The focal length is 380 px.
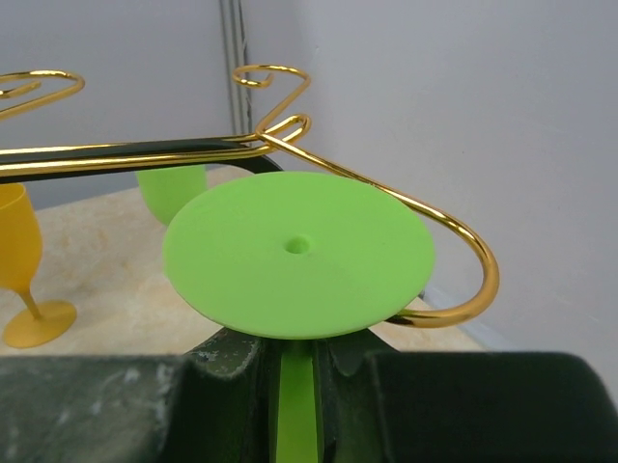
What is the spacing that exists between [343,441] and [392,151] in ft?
1.585

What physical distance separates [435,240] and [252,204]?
0.408 meters

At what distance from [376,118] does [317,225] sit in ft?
1.439

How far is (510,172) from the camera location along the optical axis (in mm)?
374

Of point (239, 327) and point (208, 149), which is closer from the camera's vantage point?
point (239, 327)

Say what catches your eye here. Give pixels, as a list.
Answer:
- orange glass [24,270]

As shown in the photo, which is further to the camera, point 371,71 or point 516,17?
point 371,71

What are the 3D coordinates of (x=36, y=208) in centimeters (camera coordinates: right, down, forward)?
(-51.7, -4.9, 70.8)

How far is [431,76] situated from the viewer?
42.0cm

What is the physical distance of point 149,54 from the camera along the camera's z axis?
2.318 feet

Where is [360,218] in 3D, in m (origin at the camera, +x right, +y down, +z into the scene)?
(0.016, -0.005, 0.118)

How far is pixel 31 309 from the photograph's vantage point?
17.11 inches

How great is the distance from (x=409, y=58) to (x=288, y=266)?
41.7 centimetres

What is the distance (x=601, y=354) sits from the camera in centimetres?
34.8

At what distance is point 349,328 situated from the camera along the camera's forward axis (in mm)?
85

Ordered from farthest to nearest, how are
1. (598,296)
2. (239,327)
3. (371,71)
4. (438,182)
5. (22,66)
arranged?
(22,66) > (371,71) > (438,182) > (598,296) > (239,327)

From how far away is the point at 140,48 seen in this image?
69.5 cm

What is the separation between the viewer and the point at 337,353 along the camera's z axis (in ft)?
0.254
